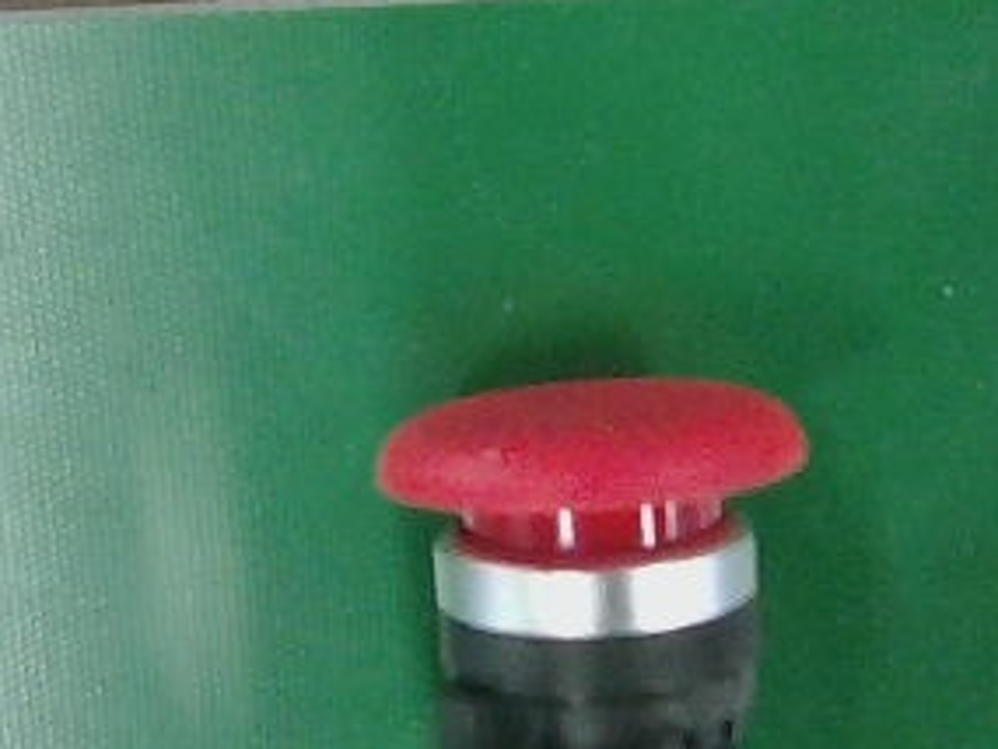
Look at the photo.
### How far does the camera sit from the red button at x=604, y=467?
0.147 m

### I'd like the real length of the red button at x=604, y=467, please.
0.040 m

